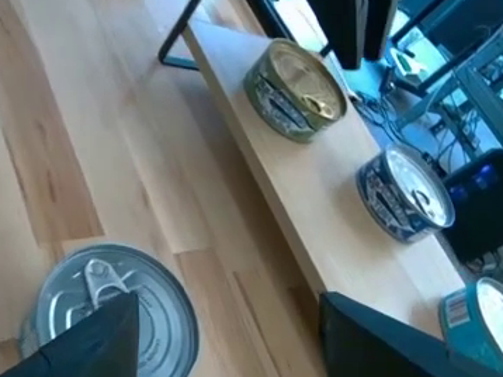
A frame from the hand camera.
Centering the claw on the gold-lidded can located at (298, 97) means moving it 7.1 centimetres right and 2.9 centimetres up.
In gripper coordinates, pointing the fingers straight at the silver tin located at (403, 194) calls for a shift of 16.1 centimetres right and 4.6 centimetres down.
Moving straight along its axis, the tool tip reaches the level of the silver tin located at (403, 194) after 26.3 centimetres.
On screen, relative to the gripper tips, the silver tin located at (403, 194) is higher.
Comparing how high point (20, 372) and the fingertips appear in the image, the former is lower.
